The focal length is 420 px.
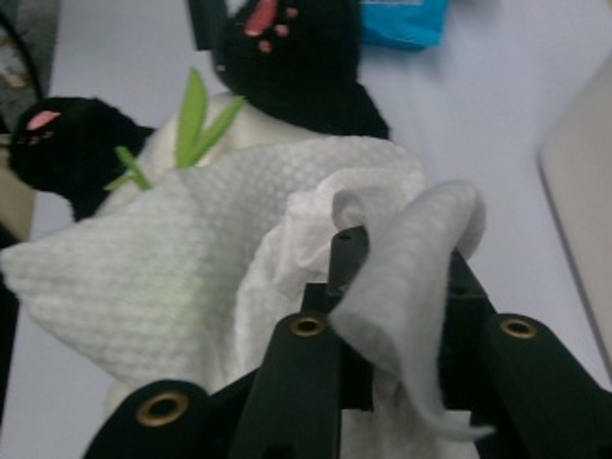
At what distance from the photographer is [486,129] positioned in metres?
0.310

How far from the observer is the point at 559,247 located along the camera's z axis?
26.9cm

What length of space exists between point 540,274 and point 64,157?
269 mm

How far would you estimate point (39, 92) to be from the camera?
1.128 meters

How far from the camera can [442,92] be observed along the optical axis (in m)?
0.324

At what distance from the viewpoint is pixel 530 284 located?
0.256 metres

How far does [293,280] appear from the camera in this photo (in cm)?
11.0

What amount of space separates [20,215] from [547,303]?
403mm

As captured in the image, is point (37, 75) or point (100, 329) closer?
point (100, 329)

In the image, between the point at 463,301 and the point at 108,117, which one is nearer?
the point at 463,301

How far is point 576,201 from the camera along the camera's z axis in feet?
0.824

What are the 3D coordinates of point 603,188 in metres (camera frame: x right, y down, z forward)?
(0.174, -0.024, 0.227)

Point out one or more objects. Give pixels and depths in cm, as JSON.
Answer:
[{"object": "wipe", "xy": [171, 278], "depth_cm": 10.7}]

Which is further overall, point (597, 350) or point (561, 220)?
point (561, 220)

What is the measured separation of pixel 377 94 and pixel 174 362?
0.270 metres

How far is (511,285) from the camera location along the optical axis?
0.255m

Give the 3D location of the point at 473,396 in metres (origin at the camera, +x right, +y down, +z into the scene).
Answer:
(0.029, 0.029, 0.070)

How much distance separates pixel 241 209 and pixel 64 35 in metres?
0.295
